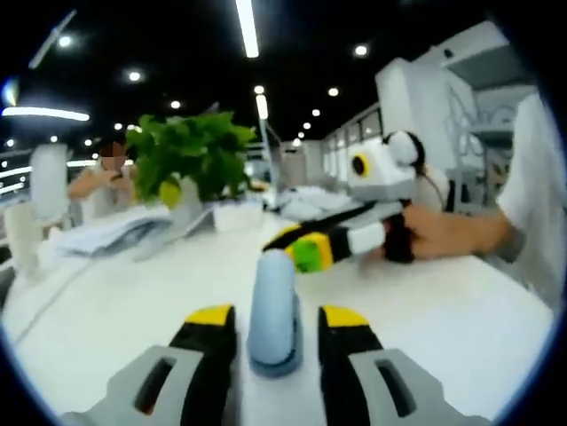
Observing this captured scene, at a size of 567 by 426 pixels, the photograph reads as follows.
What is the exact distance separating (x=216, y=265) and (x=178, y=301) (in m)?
0.078

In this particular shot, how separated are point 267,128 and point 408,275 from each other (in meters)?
0.510

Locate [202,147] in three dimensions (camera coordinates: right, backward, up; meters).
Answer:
(-0.135, -0.286, 0.110)

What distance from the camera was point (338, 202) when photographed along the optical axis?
589mm

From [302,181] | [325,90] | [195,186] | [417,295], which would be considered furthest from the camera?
[302,181]

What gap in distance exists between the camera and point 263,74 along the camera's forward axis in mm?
2869

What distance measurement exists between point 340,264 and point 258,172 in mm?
6555

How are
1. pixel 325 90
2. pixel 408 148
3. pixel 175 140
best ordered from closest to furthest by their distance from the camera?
pixel 408 148, pixel 175 140, pixel 325 90

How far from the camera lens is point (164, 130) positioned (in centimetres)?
27.9

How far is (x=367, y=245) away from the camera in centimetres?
15.2

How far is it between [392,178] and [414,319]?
132 millimetres

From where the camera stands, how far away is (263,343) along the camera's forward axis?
0.068 metres

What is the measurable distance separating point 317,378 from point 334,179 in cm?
614.0

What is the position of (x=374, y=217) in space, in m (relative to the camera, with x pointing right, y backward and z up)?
(0.085, -0.164, -0.004)

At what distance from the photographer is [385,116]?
238.9 cm

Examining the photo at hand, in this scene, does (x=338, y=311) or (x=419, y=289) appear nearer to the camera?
(x=338, y=311)

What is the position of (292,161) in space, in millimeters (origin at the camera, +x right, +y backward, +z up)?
(327, -6871, 1926)

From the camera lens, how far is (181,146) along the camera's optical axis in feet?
0.917

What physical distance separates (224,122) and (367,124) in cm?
487.3

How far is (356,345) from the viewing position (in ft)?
0.211

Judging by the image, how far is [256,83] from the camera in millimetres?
3176

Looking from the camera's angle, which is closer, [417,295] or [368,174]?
[417,295]

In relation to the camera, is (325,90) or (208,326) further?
(325,90)
